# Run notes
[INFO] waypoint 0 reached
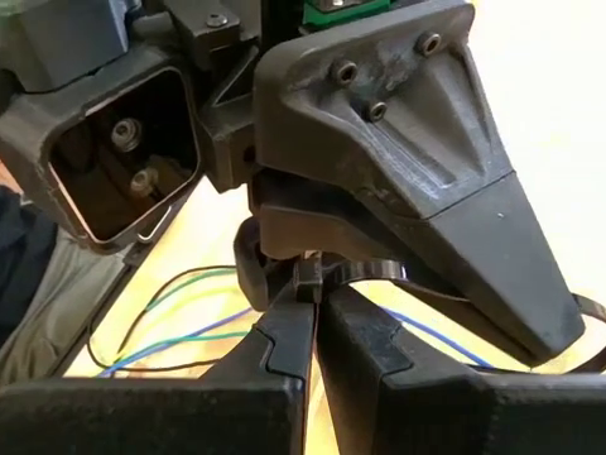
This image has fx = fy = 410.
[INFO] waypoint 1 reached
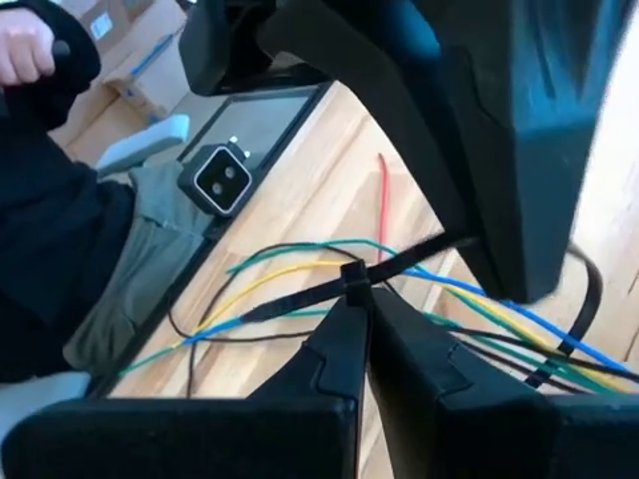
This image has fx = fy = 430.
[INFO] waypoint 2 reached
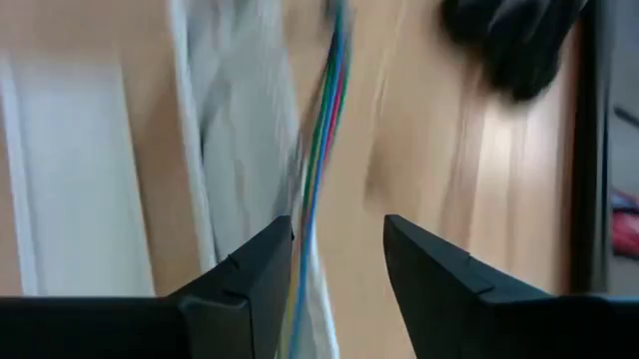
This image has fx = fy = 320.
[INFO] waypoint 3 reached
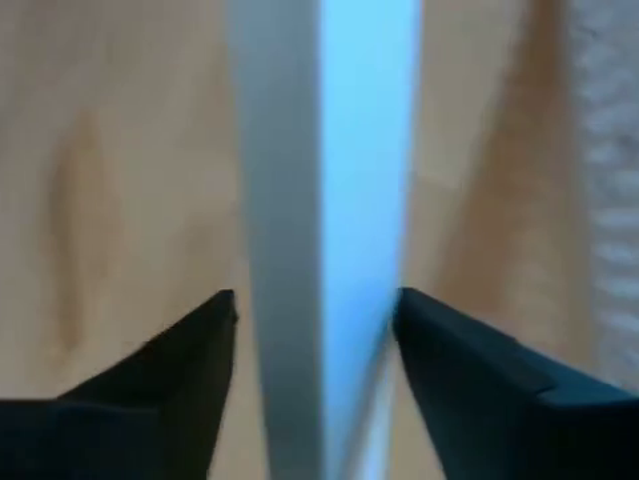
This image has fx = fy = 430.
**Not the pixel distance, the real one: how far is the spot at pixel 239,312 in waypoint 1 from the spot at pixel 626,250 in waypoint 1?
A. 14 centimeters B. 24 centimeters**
B. 24 centimeters

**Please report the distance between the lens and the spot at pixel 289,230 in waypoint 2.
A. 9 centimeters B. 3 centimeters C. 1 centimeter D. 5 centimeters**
A. 9 centimeters

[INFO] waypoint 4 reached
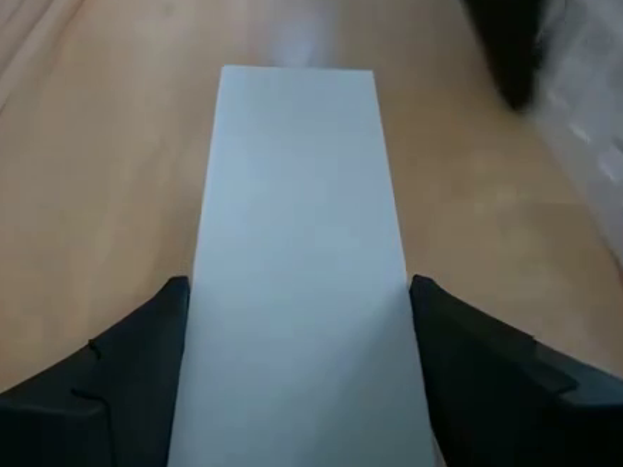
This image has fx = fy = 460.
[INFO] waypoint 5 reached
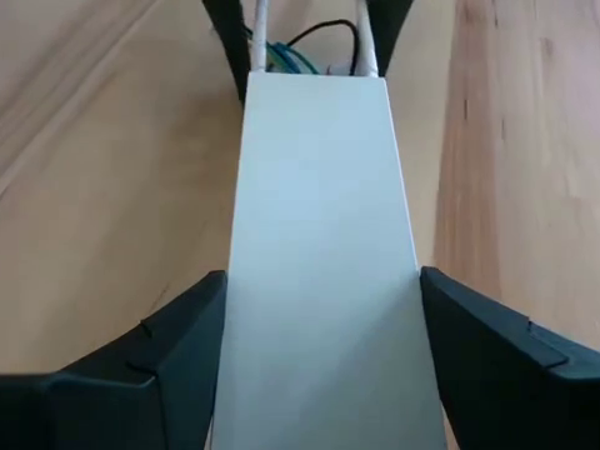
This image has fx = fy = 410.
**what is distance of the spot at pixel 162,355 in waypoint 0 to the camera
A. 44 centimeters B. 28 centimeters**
B. 28 centimeters

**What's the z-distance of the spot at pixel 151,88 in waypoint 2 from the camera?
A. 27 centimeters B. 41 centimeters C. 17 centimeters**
C. 17 centimeters

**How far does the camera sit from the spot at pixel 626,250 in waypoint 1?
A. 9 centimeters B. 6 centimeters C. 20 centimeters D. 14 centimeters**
C. 20 centimeters

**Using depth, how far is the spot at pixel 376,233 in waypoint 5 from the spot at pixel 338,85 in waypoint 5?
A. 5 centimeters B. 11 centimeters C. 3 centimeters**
A. 5 centimeters

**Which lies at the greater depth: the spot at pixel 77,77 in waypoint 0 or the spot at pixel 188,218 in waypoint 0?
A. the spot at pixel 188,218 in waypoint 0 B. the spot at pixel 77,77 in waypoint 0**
A. the spot at pixel 188,218 in waypoint 0

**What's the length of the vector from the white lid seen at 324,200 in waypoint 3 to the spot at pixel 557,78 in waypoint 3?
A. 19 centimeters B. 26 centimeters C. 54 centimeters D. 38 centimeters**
A. 19 centimeters

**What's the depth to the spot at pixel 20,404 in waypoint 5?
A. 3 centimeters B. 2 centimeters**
A. 3 centimeters

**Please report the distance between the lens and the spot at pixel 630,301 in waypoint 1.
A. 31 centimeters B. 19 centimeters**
B. 19 centimeters

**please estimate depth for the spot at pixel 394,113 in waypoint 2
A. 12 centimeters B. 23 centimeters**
B. 23 centimeters

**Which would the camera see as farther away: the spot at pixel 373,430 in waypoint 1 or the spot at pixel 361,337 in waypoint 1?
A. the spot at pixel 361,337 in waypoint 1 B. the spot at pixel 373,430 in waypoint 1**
B. the spot at pixel 373,430 in waypoint 1

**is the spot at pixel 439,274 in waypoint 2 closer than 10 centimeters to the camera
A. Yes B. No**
A. Yes

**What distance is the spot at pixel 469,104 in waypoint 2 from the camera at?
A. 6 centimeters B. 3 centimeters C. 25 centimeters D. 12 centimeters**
C. 25 centimeters

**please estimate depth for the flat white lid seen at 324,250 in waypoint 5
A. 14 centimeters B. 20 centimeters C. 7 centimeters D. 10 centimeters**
D. 10 centimeters

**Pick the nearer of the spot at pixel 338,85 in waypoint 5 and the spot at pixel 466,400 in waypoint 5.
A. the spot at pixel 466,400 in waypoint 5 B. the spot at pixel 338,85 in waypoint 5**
A. the spot at pixel 466,400 in waypoint 5

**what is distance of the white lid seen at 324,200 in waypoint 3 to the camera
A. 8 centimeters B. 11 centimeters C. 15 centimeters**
A. 8 centimeters

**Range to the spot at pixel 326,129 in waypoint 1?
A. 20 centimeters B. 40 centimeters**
B. 40 centimeters

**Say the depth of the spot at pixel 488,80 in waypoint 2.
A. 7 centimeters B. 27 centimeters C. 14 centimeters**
B. 27 centimeters

